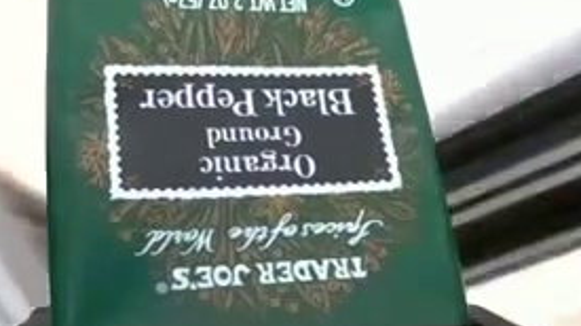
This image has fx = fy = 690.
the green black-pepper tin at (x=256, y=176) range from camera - 4 inches
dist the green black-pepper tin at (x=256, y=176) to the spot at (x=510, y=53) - 5 inches
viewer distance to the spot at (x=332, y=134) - 4 inches
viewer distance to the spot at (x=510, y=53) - 8 inches
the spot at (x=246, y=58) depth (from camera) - 4 inches
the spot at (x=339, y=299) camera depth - 4 inches
